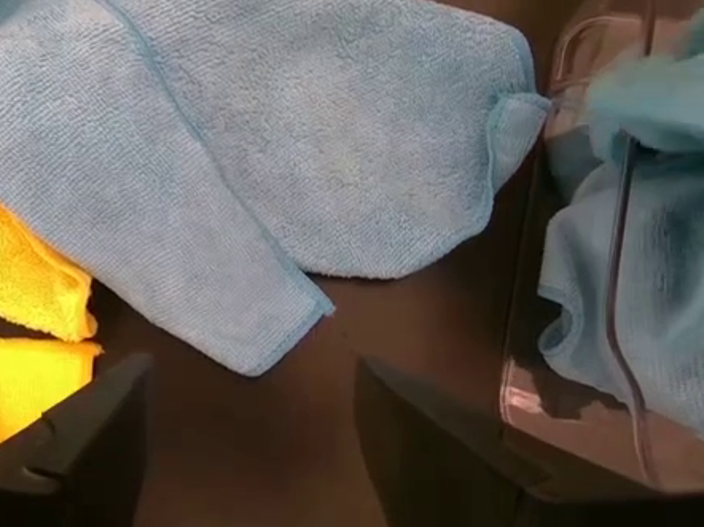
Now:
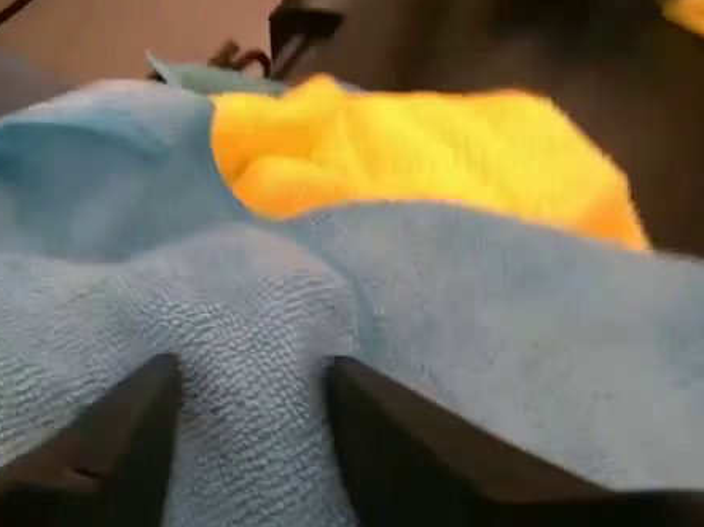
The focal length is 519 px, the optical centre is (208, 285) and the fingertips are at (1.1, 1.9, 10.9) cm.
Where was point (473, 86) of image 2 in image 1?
out of view
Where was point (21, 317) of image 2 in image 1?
out of view
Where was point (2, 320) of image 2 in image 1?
out of view
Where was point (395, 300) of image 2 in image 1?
[161, 29]
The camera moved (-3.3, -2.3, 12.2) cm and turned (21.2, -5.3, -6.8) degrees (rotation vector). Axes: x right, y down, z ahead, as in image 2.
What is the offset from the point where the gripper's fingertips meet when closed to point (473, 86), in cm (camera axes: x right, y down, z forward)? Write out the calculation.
In image 1: out of view, so can't triangulate
Depth ≈ 24.7 cm
Right of the camera ≈ 12.8 cm
Down from the camera ≈ -9.6 cm
From the fingertips = (right, down, depth) - fingertips = (12.8, -9.6, 24.7) - (1.1, 1.9, 10.9) = (11.7, -11.5, 13.8) cm
Between the fingers? no
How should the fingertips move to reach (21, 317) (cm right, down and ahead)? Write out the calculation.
In image 1: out of view, so can't triangulate
Depth ≈ 11.6 cm
Right of the camera = (x - centre x) · depth / focal length = (21 - 208) · 11.6 / 519 = -4.2 cm
Down from the camera = (y - centre y) · depth / focal length = (317 - 285) · 11.6 / 519 = 0.7 cm
From the fingertips = (right, down, depth) - fingertips = (-4.2, 0.7, 11.6) - (1.1, 1.9, 10.9) = (-5.3, -1.2, 0.7) cm
Between the fingers? no
